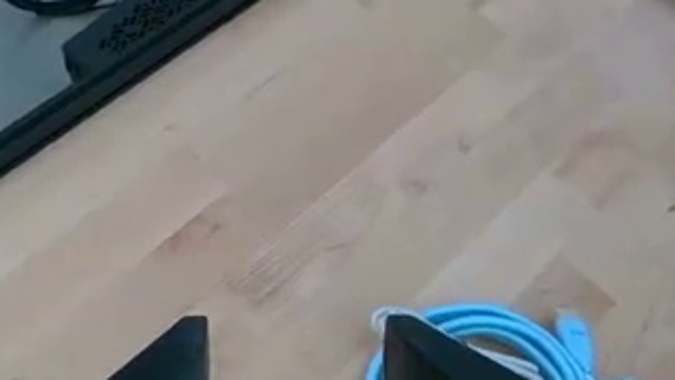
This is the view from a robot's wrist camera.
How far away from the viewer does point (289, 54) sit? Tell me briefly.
About 54.7 centimetres from the camera.
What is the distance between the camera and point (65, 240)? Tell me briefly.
Close to 44.1 centimetres.
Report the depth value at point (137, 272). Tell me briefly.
Somewhere near 44.0 centimetres.
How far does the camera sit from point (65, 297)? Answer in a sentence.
The camera is 42.3 centimetres from point (65, 297).
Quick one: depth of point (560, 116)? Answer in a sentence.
That's 56.1 centimetres.
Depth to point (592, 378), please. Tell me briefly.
Somewhere near 43.4 centimetres.
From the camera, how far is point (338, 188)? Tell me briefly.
Depth: 49.7 centimetres.
